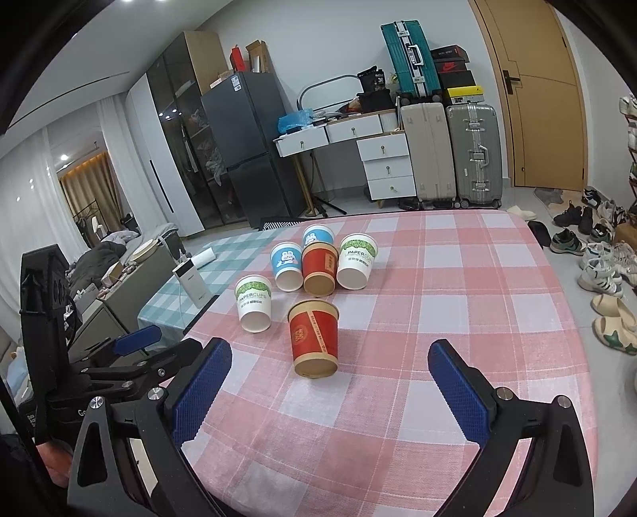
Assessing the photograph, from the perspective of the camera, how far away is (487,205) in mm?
1429

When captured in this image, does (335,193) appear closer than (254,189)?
No

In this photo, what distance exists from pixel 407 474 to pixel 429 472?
0.022 metres

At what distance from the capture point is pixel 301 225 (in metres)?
0.761

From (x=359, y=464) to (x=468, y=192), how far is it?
5.754 ft

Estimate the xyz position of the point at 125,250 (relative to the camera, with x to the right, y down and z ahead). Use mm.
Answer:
(-1777, -205, 1593)

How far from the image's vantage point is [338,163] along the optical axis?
2.137 metres

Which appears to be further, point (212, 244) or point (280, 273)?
point (212, 244)

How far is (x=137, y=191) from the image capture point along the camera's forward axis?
7.740ft

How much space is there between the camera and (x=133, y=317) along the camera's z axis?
0.870 metres

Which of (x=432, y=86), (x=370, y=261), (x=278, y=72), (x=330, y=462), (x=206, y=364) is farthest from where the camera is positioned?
(x=278, y=72)

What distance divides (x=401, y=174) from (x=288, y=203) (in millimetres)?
986

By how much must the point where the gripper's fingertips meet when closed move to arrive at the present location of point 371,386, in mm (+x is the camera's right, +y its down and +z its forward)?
(51, 98, 139)

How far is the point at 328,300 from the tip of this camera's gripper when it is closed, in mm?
295

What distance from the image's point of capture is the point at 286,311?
0.431 m

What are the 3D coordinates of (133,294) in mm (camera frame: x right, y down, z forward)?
(-913, 98, 875)

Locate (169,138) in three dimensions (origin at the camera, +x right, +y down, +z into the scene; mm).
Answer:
(-1819, -1543, 2038)

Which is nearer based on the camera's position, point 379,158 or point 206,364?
point 206,364

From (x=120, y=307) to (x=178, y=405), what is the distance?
117.2 centimetres

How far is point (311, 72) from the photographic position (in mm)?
1633

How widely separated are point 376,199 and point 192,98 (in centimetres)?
210.5

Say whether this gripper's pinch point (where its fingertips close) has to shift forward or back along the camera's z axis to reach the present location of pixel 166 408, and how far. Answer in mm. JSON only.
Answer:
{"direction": "back", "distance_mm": 71}

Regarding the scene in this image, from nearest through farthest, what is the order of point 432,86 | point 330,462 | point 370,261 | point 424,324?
point 330,462 → point 424,324 → point 370,261 → point 432,86

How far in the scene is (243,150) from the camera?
5.954ft

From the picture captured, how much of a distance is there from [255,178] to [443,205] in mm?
1551

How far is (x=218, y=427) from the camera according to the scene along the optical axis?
25.9 centimetres

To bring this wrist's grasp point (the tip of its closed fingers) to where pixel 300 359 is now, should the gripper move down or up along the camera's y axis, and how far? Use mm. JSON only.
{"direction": "down", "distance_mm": 61}
